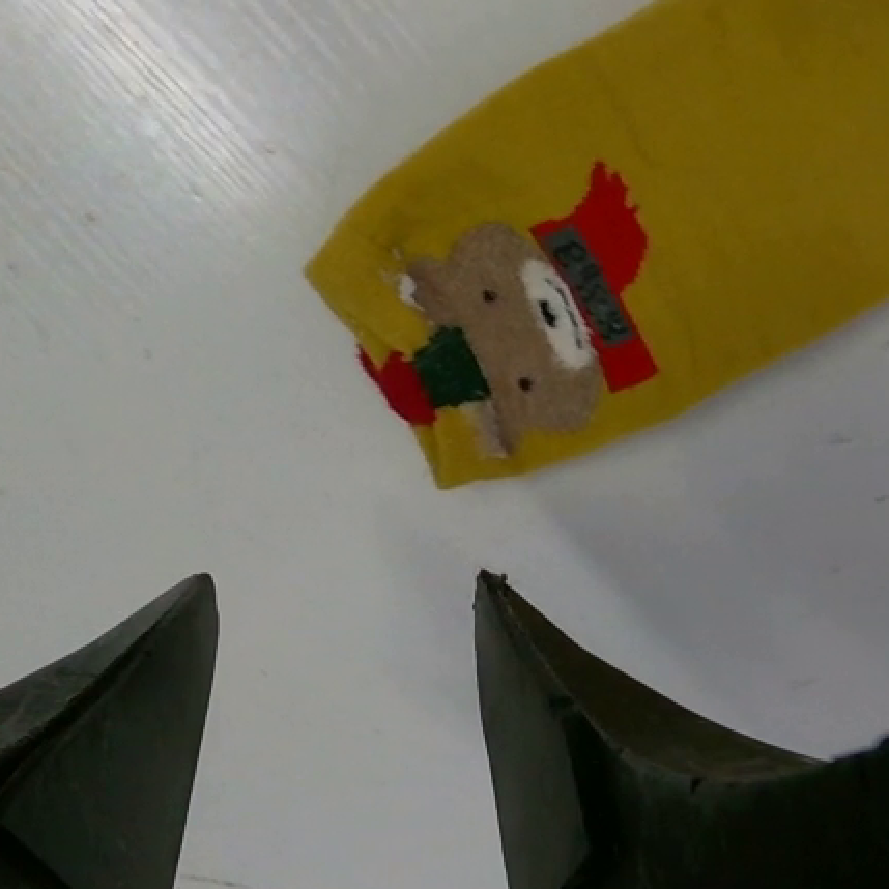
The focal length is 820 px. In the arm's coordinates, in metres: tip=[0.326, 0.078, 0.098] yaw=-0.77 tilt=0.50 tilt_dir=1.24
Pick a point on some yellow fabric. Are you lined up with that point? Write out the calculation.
Yellow fabric: at (813, 154)
Going straight down, the gripper lands at: (415, 456)
Gap right in the picture ≈ 0.081 m
Gap up in the picture ≈ 0.073 m
Picture right, in the arm's axes = (cos(yaw), sin(yaw)) = (cos(-0.77), sin(-0.77)) = (0.718, -0.696)
Picture up, in the arm's axes = (-sin(yaw), cos(yaw)) = (0.696, 0.718)
Move = gap right × picture right + gap up × picture up = 0.081 × (0.718, -0.696) + 0.073 × (0.696, 0.718) = (0.109, -0.004) m
New position = tip + move = (0.326, 0.078) + (0.109, -0.004) = (0.435, 0.074) m
Distance to move = √(0.109² + (-0.004)²) = 0.109 m
Lined up (within 0.02 m)? 0.109 ≥ 0.02, so no
